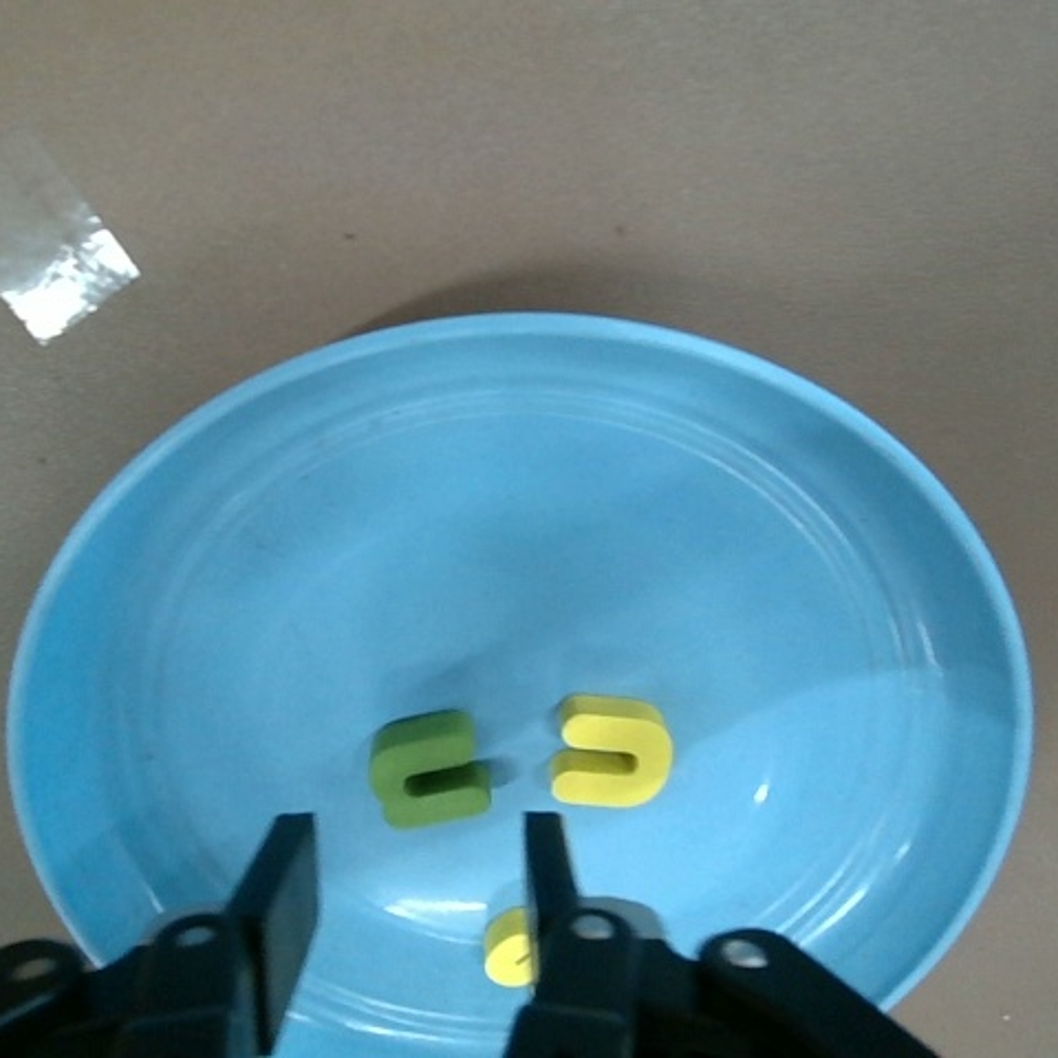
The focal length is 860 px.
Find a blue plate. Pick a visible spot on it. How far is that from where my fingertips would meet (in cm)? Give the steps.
Where the fingertips would meet: pixel (420, 861), depth ≈ 16.4 cm
Blue plate: pixel (490, 516), depth ≈ 16.4 cm
Ahead = object depth - fingertip depth = 16.4 - 16.4 = 0.0 cm
Right of the fingertips ≈ 1.3 cm
Down from the fingertips ≈ -6.6 cm
Straight-line distance = sqrt(ahead^2 + right^2 + down^2) = sqrt(0.0^2 + 1.3^2 + (-6.6)^2) = 6.7 cm
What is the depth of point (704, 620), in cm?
17.3
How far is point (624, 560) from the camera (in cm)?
16.8
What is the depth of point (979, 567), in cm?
14.5
